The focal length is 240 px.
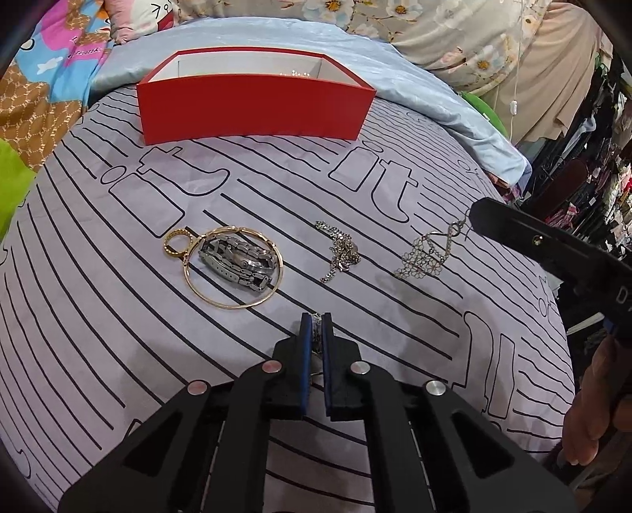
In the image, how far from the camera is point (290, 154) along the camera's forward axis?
206 mm

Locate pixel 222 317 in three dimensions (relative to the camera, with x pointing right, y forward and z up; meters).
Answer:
(-0.051, 0.123, -0.033)

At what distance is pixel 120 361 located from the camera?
90 millimetres

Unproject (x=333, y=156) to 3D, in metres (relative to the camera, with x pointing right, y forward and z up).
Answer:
(0.016, 0.221, 0.097)

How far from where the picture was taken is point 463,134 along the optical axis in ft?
1.46

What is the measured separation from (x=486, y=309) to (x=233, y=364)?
8.01 inches

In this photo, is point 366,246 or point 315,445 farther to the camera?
point 366,246

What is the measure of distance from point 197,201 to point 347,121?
0.556 ft

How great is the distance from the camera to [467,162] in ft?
1.06

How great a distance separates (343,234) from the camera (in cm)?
17.5

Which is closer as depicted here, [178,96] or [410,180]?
[178,96]

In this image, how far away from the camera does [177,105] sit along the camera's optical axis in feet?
0.51

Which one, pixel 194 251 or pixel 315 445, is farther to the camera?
pixel 194 251

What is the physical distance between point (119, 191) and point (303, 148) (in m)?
0.17

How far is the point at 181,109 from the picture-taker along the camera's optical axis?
0.16 m

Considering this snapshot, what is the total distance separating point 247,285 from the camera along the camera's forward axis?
0.425ft

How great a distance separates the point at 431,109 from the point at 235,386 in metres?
0.55
